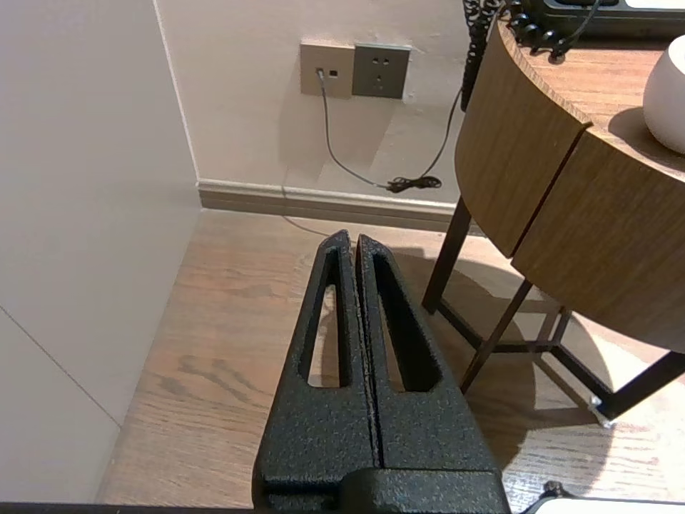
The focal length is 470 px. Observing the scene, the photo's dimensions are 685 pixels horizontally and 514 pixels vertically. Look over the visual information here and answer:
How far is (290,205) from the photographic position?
1080 mm

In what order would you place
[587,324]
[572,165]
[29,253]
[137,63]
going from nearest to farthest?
[572,165] < [29,253] < [137,63] < [587,324]

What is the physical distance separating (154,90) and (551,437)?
35.56 inches

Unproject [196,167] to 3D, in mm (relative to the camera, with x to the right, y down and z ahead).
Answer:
(-325, -200, 1018)

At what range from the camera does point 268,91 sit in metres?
0.850

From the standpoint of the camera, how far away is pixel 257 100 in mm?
867

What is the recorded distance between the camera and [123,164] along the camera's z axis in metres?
0.705

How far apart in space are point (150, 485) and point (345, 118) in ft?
2.379

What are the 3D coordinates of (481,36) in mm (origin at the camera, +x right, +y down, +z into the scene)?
(137, -220, 471)

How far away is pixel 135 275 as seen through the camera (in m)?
0.782

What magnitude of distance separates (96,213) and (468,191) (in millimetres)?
501

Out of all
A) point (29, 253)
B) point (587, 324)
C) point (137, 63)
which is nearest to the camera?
point (29, 253)

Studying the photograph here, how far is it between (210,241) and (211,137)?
23.6 centimetres

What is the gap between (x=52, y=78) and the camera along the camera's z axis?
1.695 feet

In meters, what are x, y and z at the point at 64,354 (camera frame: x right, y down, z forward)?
(-0.370, 0.130, 0.594)

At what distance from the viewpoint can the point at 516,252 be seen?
1.468 feet

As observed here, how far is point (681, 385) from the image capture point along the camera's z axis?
0.886 meters

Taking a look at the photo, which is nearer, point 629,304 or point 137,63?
point 629,304

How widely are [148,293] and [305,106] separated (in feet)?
1.484

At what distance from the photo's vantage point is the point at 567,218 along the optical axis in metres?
0.388

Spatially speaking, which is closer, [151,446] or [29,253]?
[29,253]

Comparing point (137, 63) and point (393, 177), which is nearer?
point (137, 63)

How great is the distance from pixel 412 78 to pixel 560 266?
20.10 inches
